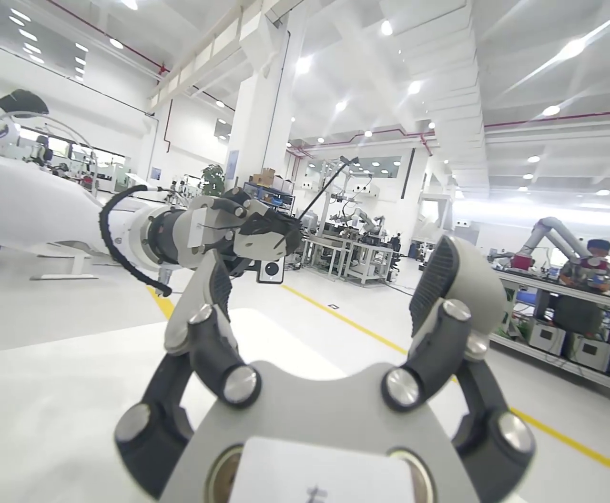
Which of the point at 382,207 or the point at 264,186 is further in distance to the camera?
the point at 382,207

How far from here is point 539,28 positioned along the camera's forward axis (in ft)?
10.285

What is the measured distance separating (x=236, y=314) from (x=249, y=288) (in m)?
2.084

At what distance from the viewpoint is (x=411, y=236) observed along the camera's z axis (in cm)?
613.4

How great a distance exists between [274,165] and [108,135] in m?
4.642

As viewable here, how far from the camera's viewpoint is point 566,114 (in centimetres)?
412.5

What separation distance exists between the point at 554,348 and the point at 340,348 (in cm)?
224.3

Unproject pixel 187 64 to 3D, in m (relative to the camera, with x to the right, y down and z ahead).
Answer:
(-3.522, -4.434, 5.518)

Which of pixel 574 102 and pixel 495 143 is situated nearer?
pixel 574 102

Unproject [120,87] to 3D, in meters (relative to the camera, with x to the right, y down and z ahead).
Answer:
(-5.341, -3.883, 5.587)

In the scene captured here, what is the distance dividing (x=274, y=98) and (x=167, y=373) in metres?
5.672

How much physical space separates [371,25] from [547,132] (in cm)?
429.0

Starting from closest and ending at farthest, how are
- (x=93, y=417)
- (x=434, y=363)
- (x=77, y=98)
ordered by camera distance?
(x=434, y=363) → (x=93, y=417) → (x=77, y=98)

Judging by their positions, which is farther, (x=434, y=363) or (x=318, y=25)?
(x=318, y=25)

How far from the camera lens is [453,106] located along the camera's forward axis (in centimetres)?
428.0

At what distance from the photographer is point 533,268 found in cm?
276.7

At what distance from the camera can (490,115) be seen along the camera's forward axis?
464.7 centimetres

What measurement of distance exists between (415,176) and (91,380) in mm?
6778

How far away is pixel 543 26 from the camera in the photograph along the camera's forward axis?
3.103 metres

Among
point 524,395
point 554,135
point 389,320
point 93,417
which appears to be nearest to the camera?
point 93,417

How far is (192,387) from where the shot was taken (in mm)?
373

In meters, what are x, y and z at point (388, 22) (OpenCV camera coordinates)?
(1.071, -3.515, 3.512)

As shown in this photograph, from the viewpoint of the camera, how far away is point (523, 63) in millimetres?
3616
